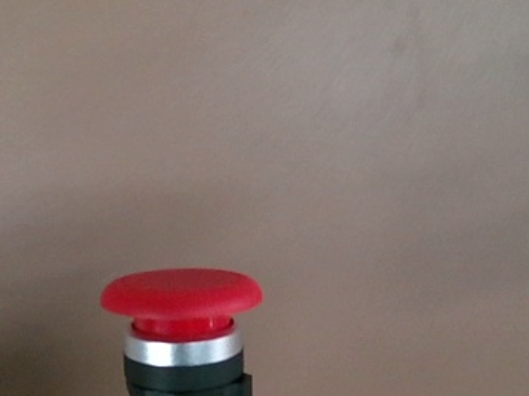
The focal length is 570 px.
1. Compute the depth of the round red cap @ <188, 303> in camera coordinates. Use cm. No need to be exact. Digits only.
13
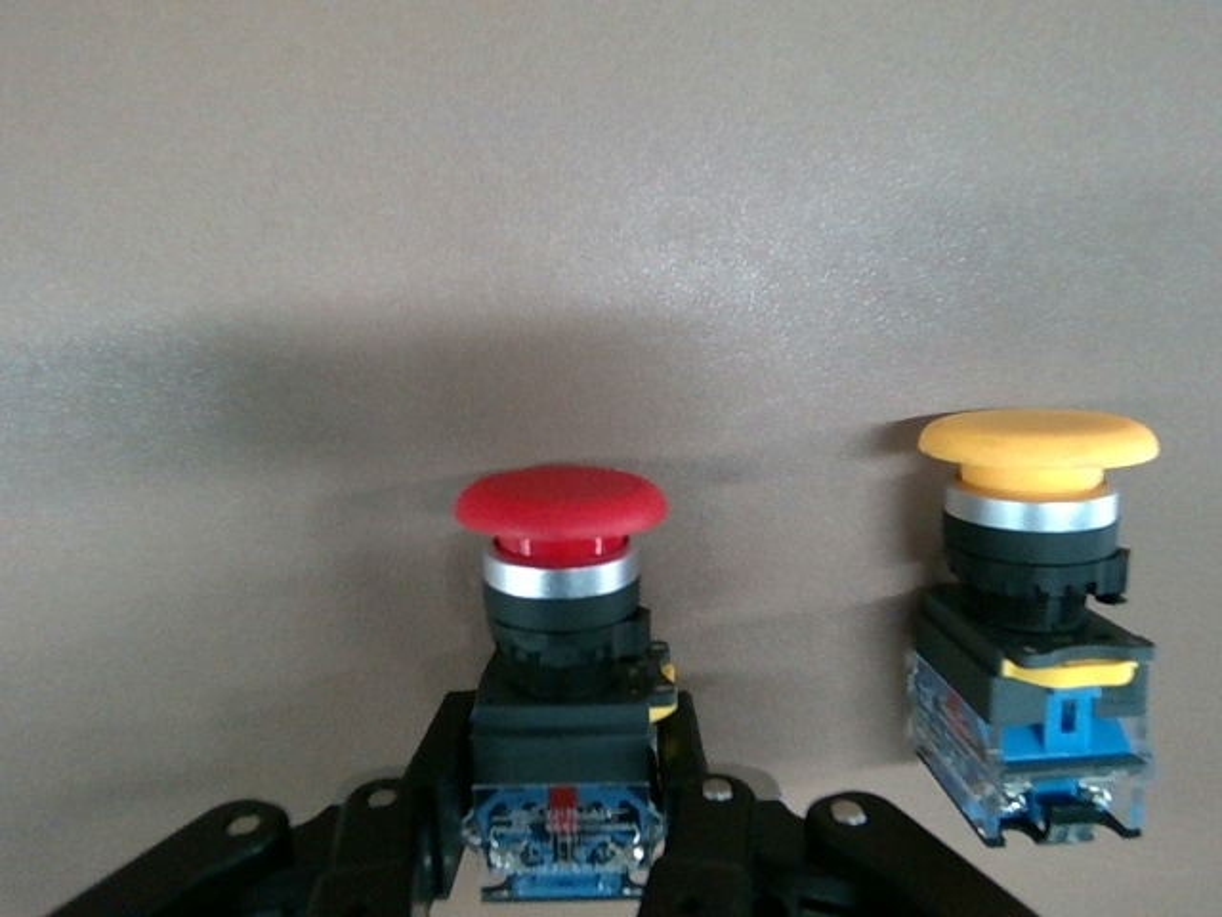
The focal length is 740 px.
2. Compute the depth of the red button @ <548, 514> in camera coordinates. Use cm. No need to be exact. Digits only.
13
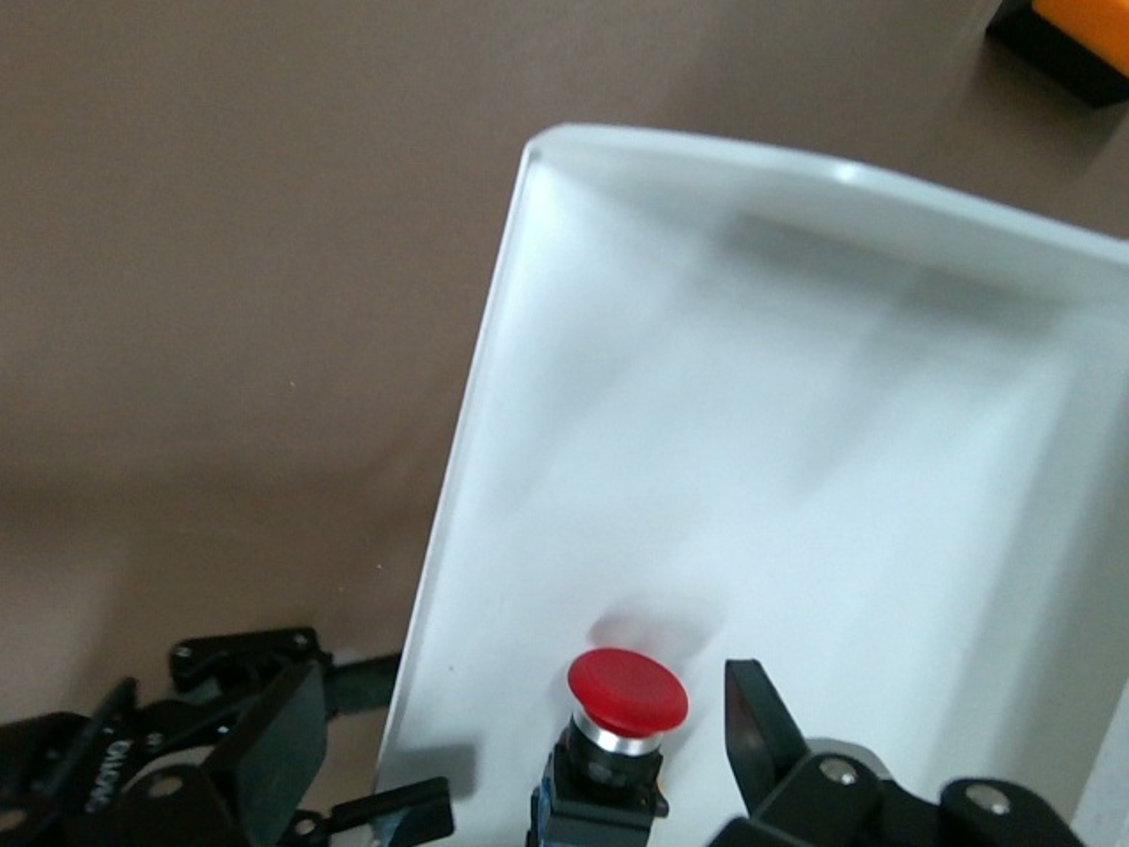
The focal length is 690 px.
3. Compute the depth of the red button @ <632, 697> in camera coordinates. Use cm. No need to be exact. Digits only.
21
